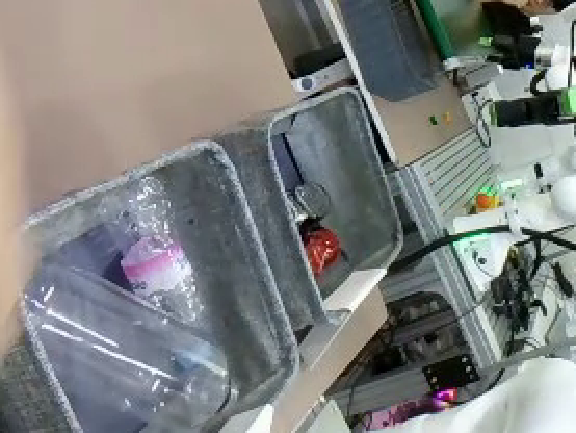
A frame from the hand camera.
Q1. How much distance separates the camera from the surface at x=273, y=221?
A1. 28.8in

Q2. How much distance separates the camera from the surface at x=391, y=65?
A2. 73.6in

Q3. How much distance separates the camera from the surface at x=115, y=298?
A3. 24.4in

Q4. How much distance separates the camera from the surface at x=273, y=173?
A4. 28.5in

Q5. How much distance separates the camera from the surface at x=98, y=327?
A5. 23.1in

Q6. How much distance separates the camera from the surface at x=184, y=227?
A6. 26.5in

